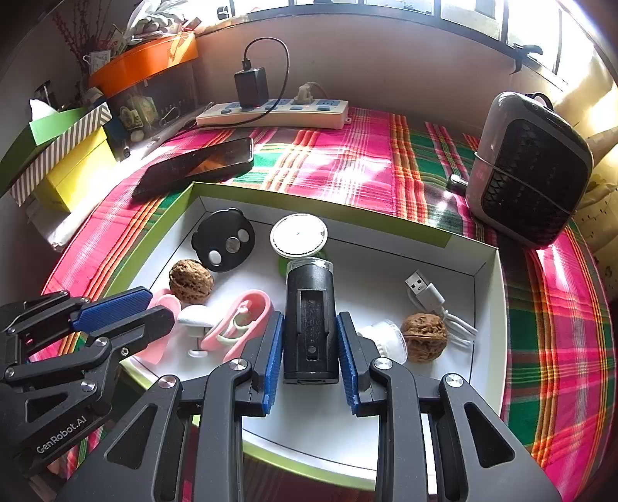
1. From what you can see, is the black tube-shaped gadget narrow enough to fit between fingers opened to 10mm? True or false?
false
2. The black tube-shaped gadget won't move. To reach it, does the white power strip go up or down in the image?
down
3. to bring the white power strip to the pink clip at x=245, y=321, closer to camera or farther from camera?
closer
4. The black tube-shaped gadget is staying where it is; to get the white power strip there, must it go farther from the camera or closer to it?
closer
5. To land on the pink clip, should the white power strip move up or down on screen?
down
